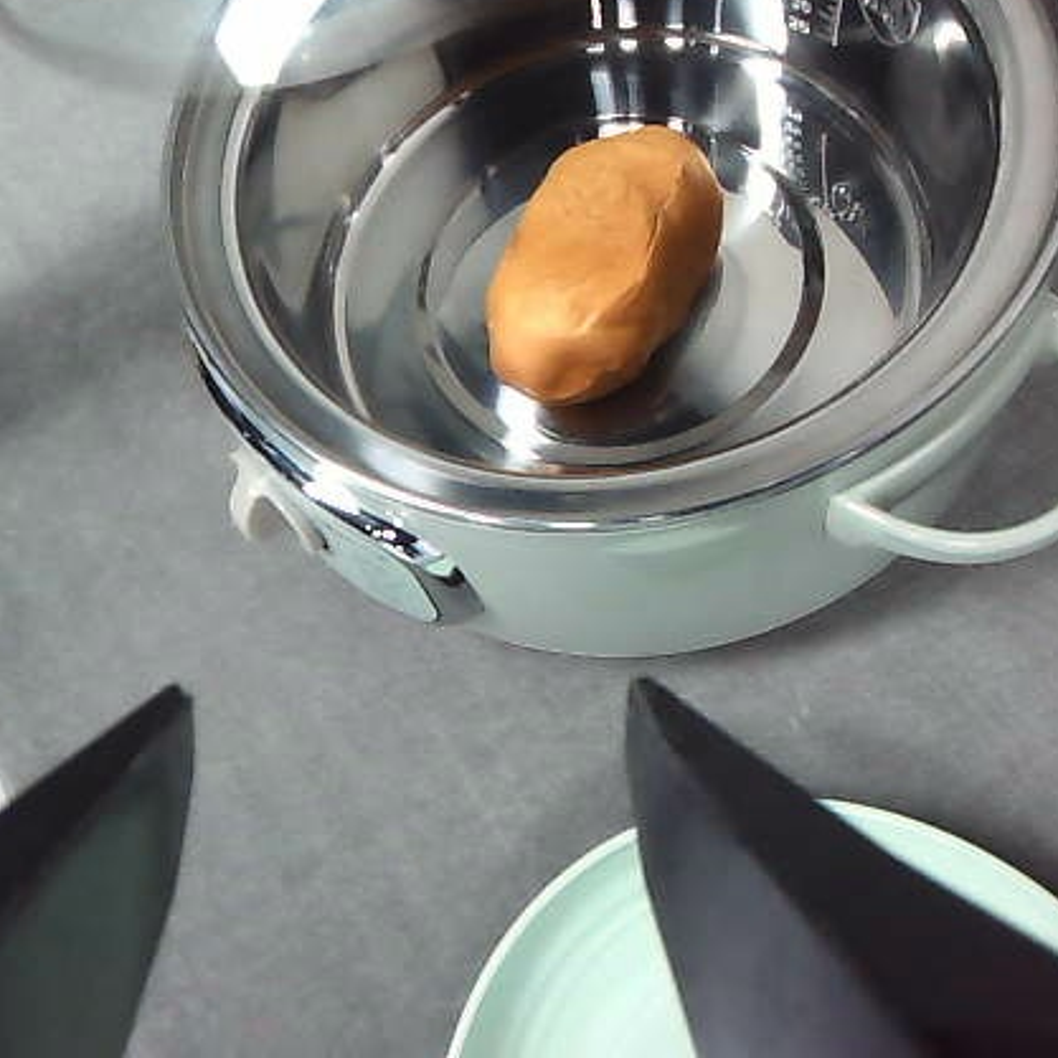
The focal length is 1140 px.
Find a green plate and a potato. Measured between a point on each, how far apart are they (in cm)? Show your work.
Green plate: pixel (577, 983), depth: about 33.7 cm
Potato: pixel (605, 265), depth: about 32.3 cm
Offset across the image: about 20.8 cm
Depth offset = 33.7 - 32.3 = 1.4 cm
Straight-line distance = sqrt(offset across the image^2 + depth offset^2) = sqrt(20.8^2 + 1.4^2) = 20.8 cm
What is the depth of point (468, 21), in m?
0.394
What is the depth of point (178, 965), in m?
0.375
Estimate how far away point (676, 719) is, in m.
0.117
